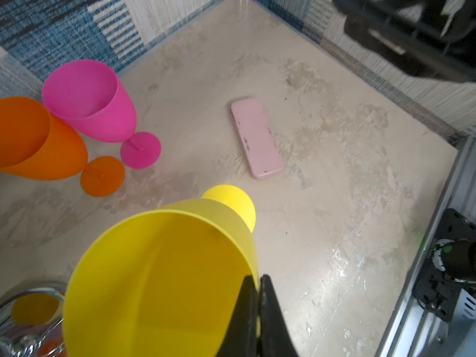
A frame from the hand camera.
Q1. I'd like the distance from the camera to the pink case.
A1. 0.399 m.

Q2. How wide must the gripper open to fit around the pink case?
A2. 0.067 m.

Q3. The pink case: how long?
A3. 0.166 m.

